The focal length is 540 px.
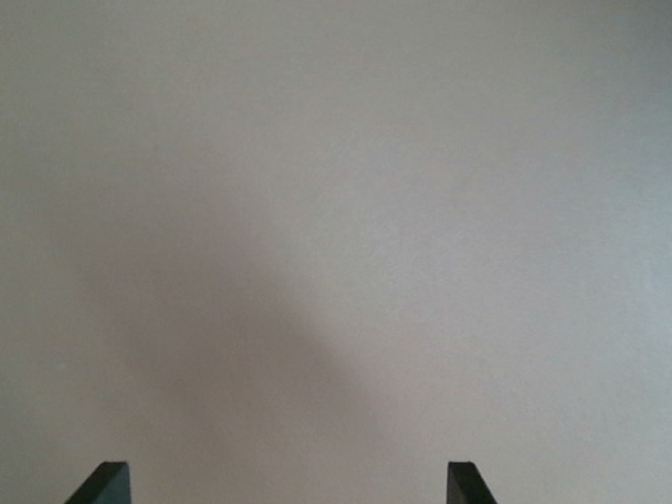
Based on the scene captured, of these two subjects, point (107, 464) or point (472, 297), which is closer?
point (107, 464)

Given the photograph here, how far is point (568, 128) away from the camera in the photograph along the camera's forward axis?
33.3 centimetres

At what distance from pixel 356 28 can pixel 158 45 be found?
0.118m

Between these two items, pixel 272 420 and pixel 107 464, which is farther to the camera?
pixel 272 420

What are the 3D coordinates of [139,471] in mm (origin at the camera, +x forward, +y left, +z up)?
(322, 121, -135)

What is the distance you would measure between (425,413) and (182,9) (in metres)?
0.284

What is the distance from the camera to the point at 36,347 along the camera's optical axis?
12.54 inches

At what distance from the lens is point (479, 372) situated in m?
0.331

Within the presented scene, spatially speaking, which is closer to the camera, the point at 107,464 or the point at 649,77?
the point at 107,464

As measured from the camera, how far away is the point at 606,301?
335 millimetres

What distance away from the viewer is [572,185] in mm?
333

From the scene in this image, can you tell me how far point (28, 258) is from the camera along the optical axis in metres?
0.317

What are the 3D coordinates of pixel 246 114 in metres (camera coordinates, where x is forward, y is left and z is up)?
(0.322, 0.053, 0.082)

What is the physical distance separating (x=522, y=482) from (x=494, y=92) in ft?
0.793

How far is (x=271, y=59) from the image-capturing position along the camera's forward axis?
1.058 feet

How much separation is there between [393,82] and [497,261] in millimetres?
125

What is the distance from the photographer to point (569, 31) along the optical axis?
333 mm

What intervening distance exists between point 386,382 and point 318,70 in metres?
0.193

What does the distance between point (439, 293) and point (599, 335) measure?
10.4 centimetres

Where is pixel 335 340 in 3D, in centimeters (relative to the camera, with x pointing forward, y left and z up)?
(32.6, 0.1, -5.4)

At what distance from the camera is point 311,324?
32.5 centimetres
